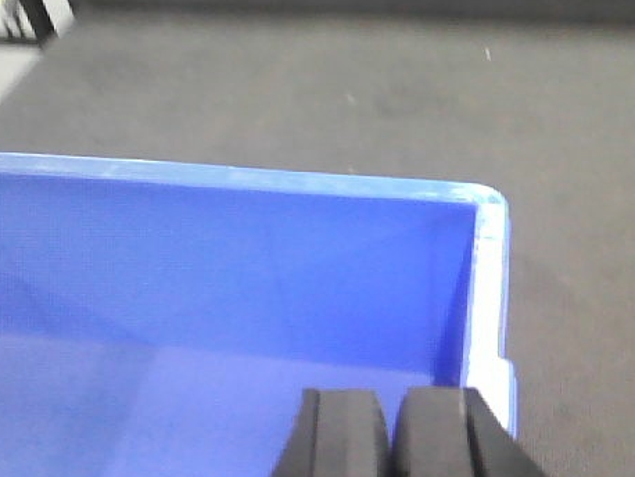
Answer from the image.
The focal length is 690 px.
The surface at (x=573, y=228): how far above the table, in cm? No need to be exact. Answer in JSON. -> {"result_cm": 0}
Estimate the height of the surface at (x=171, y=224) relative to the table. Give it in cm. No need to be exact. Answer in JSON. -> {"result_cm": 14}
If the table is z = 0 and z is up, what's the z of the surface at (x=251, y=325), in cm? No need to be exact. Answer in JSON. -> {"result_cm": 5}
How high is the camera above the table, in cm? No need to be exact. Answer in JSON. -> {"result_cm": 45}
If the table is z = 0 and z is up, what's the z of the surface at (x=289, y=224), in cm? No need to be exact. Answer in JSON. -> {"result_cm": 15}
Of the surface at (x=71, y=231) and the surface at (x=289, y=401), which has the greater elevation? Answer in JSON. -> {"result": "surface at (x=71, y=231)"}
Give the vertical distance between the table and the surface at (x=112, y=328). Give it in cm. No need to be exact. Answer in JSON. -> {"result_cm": 3}
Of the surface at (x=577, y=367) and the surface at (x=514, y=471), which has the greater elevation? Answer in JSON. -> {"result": "surface at (x=514, y=471)"}
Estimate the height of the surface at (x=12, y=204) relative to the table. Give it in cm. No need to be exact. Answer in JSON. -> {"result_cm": 15}
